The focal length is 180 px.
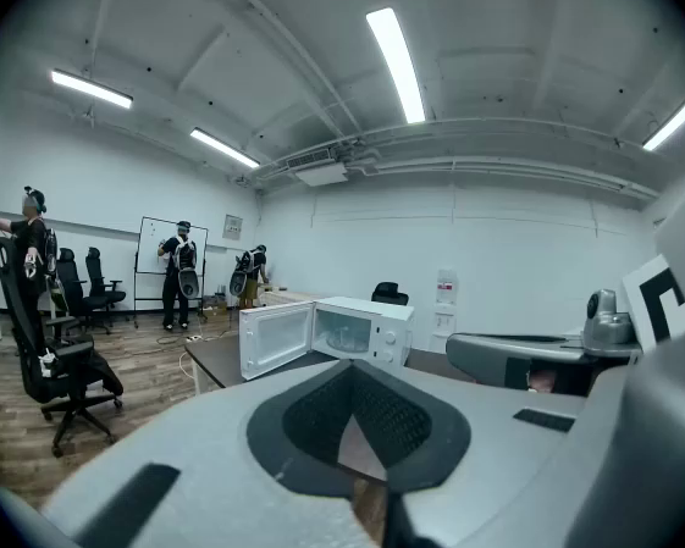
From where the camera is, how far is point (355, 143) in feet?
6.872

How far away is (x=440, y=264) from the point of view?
252.4 centimetres

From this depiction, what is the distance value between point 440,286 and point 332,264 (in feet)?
6.208

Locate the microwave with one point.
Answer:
(363, 327)

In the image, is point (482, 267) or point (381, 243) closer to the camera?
point (482, 267)

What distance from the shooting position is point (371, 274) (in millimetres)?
3040

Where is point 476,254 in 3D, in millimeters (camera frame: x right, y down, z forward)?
(1921, -276, 2272)

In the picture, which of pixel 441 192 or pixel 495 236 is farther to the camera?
pixel 441 192

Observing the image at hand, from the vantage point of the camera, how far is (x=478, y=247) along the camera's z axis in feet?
7.433

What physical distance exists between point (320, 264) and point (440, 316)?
229.3 cm

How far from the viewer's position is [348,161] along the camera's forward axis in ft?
9.006

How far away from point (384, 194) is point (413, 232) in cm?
87.6

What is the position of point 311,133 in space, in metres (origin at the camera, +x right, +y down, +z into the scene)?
(-0.547, -2.436, 2.719)

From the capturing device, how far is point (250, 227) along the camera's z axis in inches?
174.38

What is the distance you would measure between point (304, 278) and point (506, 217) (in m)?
3.669

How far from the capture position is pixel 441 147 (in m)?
2.230

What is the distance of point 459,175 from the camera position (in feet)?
7.905

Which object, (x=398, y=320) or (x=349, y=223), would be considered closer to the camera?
(x=398, y=320)
